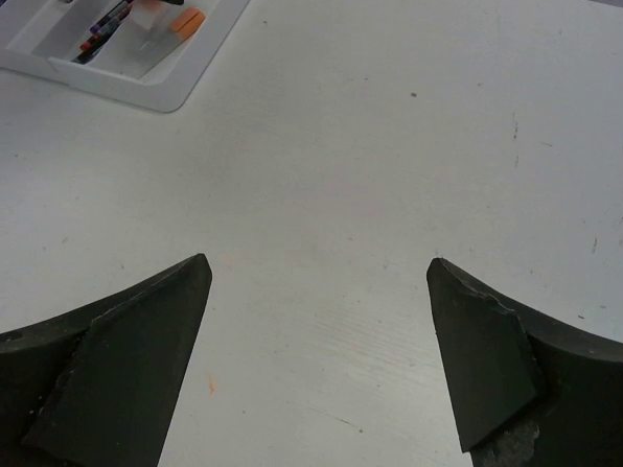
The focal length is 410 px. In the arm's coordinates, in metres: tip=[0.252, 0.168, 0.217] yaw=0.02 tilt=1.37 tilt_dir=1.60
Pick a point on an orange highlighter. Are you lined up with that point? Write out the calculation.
Orange highlighter: at (154, 51)
Spot straight below the gripper: (339, 358)
Error right in the image ≈ -0.214 m
Error up in the image ≈ 0.336 m
Image right, in the arm's axes = (cos(yaw), sin(yaw)) = (cos(0.02), sin(0.02)) = (1.000, 0.020)
Image up, in the arm's axes = (-sin(yaw), cos(yaw)) = (-0.020, 1.000)
Move = error right × image right + error up × image up = -0.214 × (1.000, 0.020) + 0.336 × (-0.020, 1.000) = (-0.221, 0.332) m
Target = tip + move = (0.252, 0.168) + (-0.221, 0.332) = (0.031, 0.500) m
Distance to move = √((-0.221)² + 0.332²) = 0.399 m
Lined up (within 0.02 m)? 0.399 ≥ 0.02, so no
